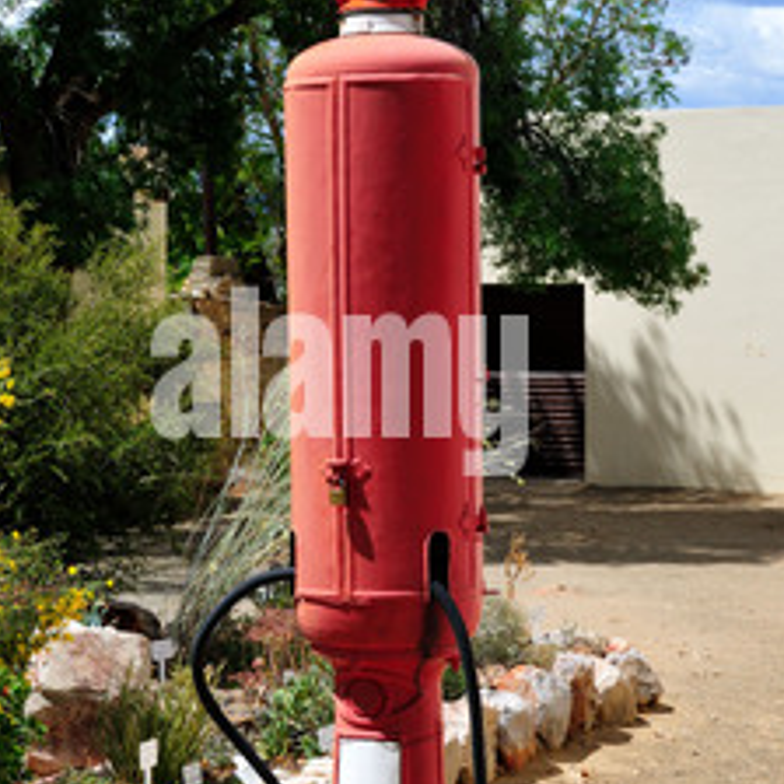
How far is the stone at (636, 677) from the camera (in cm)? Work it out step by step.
Edge pixels: (619, 648), (656, 708)
Real span ≈ 33.0 cm
Span in pixels = √((656 - 619)² + (708 - 648)²) = 70 px
Focal length ≈ 2010 px
Distance from the camera = focal length × real span / span in pixels = 2010 × 33.0 / 70 = 947.6 cm
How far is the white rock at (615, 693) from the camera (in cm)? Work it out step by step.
Edge pixels: (608, 659), (614, 728)
Real span ≈ 31.5 cm
Span in pixels = √((614 - 608)² + (728 - 659)²) = 69 px
Distance from the camera = focal length × real span / span in pixels = 2010 × 31.5 / 69 = 917.6 cm
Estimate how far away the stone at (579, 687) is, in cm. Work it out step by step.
Edge pixels: (571, 652), (585, 734)
Real span ≈ 37.7 cm
Span in pixels = √((585 - 571)² + (734 - 652)²) = 83 px
Distance from the camera = focal length × real span / span in pixels = 2010 × 37.7 / 83 = 913.0 cm
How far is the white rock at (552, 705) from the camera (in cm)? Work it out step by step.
Edge pixels: (548, 670), (557, 750)
Real span ≈ 35.0 cm
Span in pixels = √((557 - 548)² + (750 - 670)²) = 81 px
Distance from the camera = focal length × real span / span in pixels = 2010 × 35.0 / 81 = 868.5 cm
